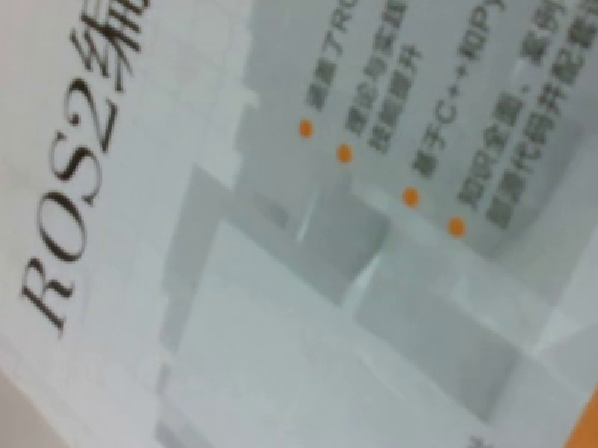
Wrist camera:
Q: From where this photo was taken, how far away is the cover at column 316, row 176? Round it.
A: 15 cm.
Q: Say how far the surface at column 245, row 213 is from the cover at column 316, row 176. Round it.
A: 2 cm.
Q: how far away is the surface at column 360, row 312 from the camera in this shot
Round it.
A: 15 cm.
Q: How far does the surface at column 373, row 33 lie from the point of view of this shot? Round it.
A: 13 cm.
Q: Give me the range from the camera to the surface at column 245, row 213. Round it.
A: 16 cm.
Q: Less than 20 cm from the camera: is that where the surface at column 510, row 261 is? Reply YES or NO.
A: YES.
